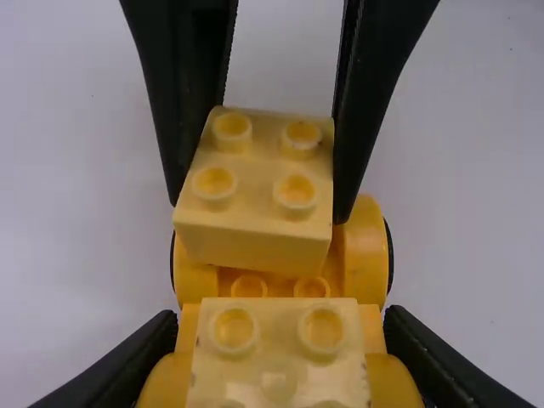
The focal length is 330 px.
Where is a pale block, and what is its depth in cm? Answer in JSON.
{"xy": [255, 204], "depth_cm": 6.9}
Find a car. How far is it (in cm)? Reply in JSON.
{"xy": [366, 246], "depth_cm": 8.4}
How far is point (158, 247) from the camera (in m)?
0.119
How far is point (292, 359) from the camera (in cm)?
6.0
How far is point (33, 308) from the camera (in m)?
0.105
